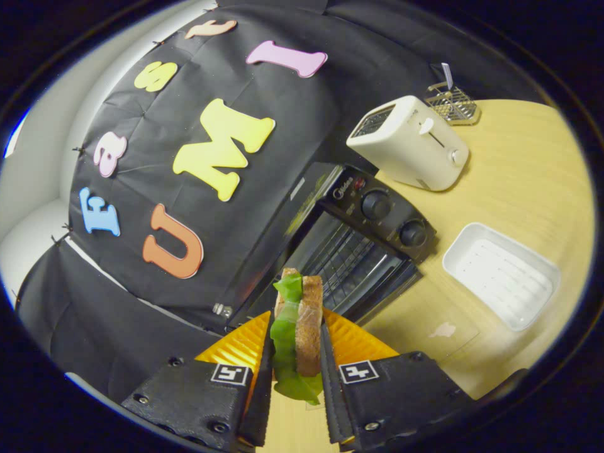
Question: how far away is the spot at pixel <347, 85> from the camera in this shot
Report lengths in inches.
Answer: 20.4

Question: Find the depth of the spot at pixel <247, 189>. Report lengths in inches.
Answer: 26.2

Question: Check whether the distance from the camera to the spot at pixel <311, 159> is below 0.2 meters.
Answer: Nope.

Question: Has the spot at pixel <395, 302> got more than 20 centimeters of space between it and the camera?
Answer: Yep.

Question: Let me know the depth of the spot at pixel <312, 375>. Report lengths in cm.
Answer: 8.5

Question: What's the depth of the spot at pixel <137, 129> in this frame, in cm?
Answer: 55.2

